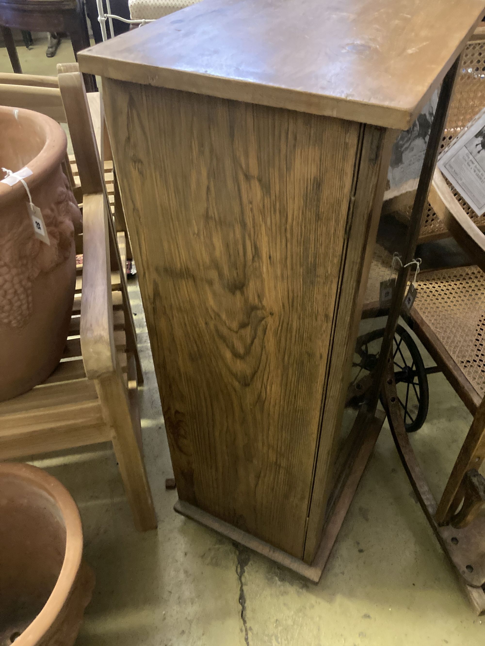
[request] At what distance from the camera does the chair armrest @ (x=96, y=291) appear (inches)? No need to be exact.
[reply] Around 39 in.
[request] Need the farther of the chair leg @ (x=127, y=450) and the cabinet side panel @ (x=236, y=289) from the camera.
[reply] The chair leg.
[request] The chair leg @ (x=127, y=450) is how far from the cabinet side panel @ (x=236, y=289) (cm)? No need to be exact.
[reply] Around 41 cm.
